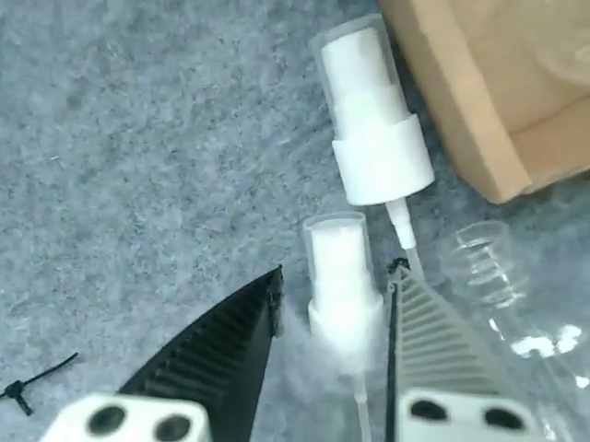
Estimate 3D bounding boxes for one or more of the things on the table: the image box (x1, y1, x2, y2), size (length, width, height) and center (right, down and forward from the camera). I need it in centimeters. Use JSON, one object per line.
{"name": "white spray pump", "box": [313, 15, 434, 276], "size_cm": [6.5, 2.1, 2.1], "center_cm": [2.1, -1.8, 10.6]}

